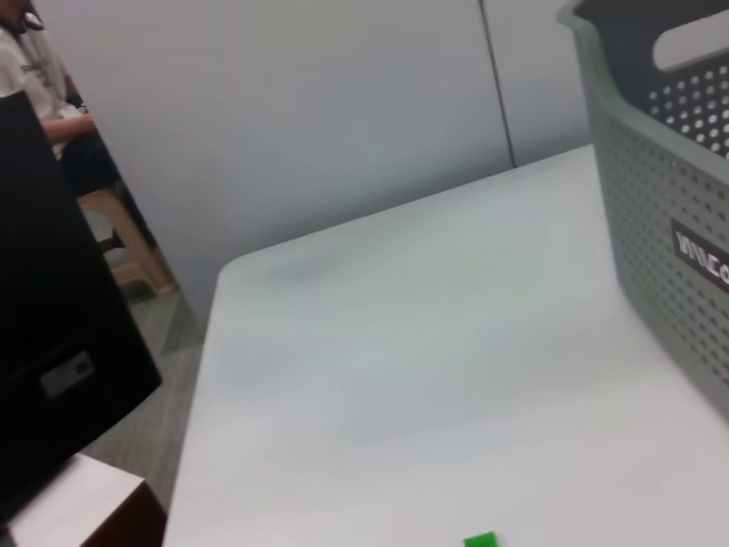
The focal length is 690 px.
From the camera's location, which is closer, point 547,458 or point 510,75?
point 547,458

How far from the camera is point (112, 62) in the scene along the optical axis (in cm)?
64.3

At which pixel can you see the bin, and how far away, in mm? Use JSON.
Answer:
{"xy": [661, 228], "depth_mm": 353}

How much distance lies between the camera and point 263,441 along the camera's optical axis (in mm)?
454

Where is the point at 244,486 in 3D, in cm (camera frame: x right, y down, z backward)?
(-7.8, 12.7, -42.3)

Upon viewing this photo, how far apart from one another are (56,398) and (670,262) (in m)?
0.567

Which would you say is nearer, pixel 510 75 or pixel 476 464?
pixel 476 464

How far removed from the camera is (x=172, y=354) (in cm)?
212.4

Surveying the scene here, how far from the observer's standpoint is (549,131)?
71.7cm

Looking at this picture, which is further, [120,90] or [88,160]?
[88,160]

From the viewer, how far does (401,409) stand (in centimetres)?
44.0

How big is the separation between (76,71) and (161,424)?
4.420ft

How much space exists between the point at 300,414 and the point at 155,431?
147.4 cm

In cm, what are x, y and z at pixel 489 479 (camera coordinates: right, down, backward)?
(6.3, 10.8, -37.2)

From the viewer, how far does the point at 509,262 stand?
0.551 m

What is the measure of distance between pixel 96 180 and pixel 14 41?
46.2 centimetres

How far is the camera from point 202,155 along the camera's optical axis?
2.275ft

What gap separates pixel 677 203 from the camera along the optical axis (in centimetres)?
32.4
